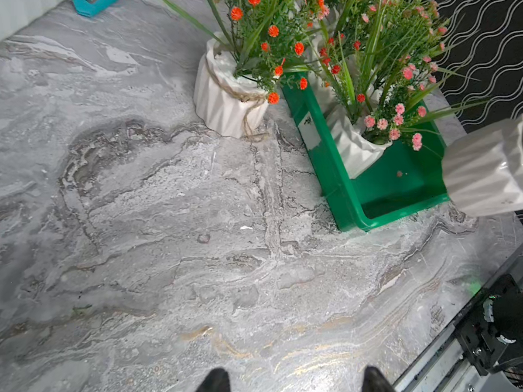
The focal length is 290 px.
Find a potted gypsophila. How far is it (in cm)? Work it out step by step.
Position in the image: (253, 58)
Endpoints: (203, 55), (314, 11)
Apparent size = sqrt((314 - 203)^2 + (55 - 11)^2) = 119 px
Physical size ≈ 12.3 cm
Distance = focal length * physical size / apparent size = 290 * 12.3 / 119 = 30.0 cm
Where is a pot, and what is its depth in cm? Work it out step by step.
Position in the image: (491, 183)
Endpoints: (485, 126), (515, 210)
Apparent size = sqrt((515 - 485)^2 + (210 - 126)^2) = 89 px
Physical size ≈ 8.9 cm
Distance = focal length * physical size / apparent size = 290 * 8.9 / 89 = 29.0 cm
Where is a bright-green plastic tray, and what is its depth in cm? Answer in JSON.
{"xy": [378, 198], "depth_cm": 46.3}
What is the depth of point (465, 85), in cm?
69.4
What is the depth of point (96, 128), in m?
0.310
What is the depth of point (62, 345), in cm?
23.9
